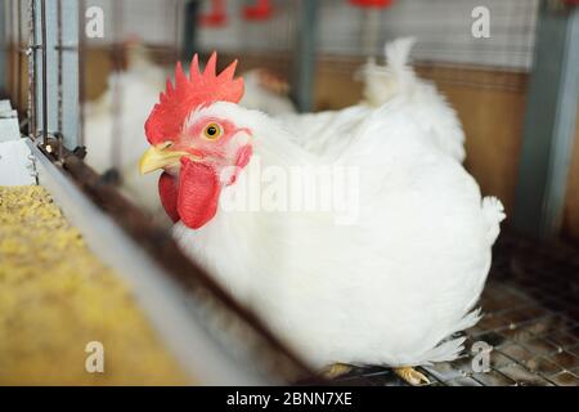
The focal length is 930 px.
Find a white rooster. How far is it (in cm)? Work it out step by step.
Location: (305, 247)
Edge pixels: (146, 124), (477, 312)
Span in pixels = √((477 - 146)² + (312 - 124)²) = 381 px
Physical span ≈ 35.0 cm
Depth = focal length · physical span / span in pixels = 930 · 35.0 / 381 = 85.4 cm
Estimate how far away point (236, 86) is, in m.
0.851
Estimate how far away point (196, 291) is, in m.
0.584
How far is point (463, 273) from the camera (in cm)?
93.3
